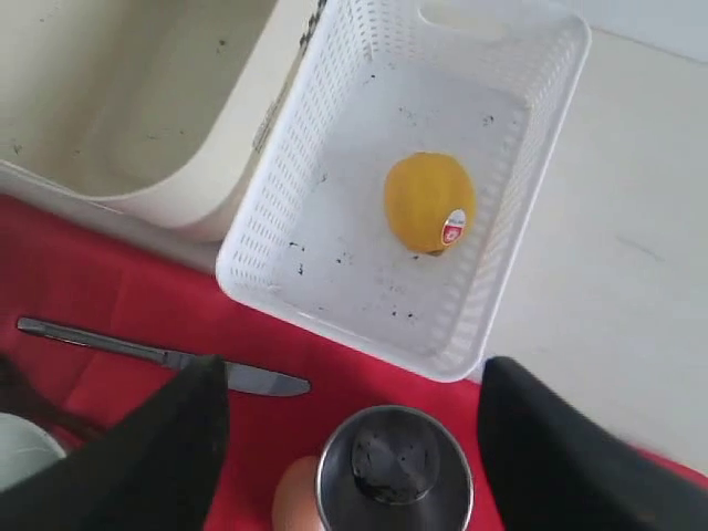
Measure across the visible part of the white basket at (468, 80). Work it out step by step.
Actual size: about 14.5 cm
Edge pixels: (279, 119), (531, 205)
Apparent size = sqrt((531 - 279)^2 + (205 - 119)^2) = 266 px
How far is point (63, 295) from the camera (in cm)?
38.5
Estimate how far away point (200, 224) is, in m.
0.324
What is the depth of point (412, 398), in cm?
34.8
